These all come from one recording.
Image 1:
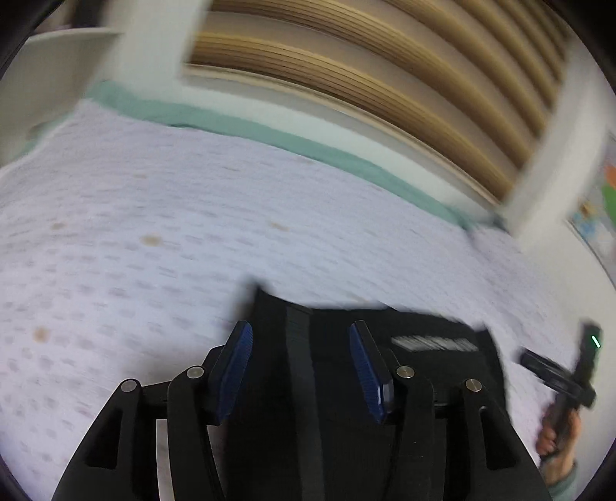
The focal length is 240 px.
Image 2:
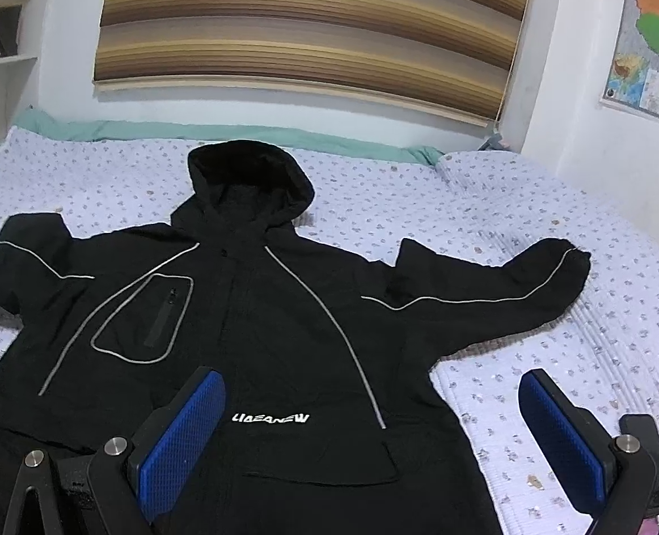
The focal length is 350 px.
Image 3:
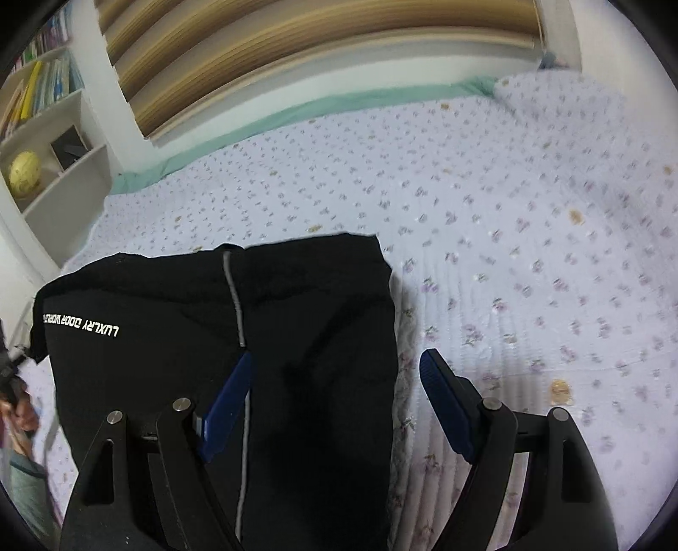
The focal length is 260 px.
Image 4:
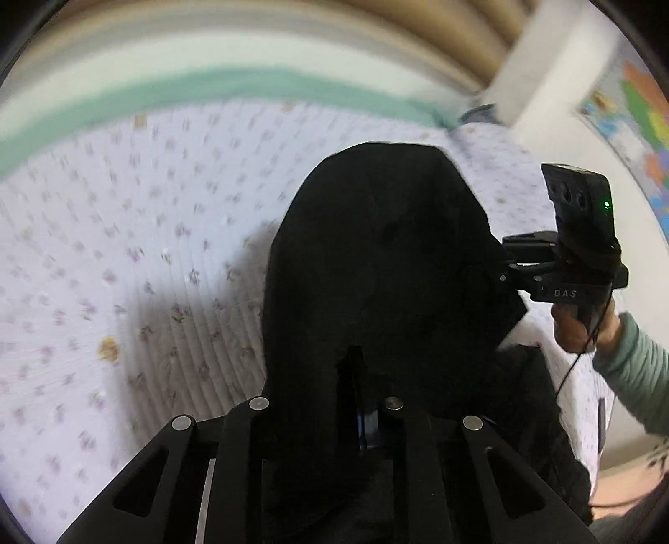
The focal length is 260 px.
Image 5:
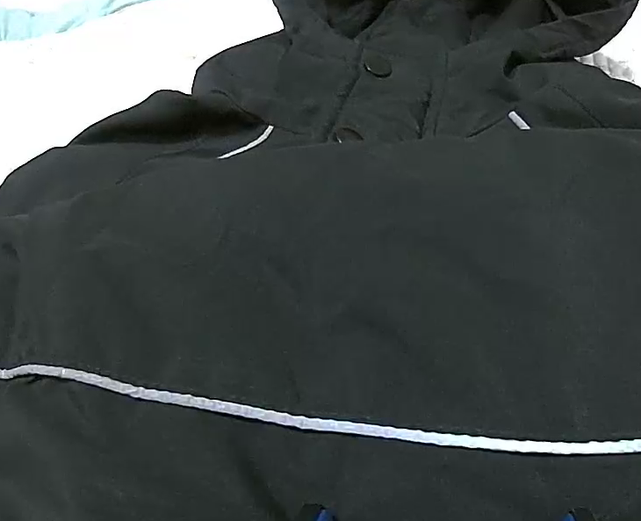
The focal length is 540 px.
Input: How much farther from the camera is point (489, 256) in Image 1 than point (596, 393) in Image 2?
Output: 34.4 cm
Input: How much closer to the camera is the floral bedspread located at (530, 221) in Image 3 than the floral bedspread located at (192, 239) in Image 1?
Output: 12.4 cm
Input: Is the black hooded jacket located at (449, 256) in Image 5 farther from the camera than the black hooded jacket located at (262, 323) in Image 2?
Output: No
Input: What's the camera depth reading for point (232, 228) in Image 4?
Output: 24.0 cm
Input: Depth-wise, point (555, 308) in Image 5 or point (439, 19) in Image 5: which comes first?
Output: Point (555, 308) in Image 5
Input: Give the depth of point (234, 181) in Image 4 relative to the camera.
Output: 26.8 cm
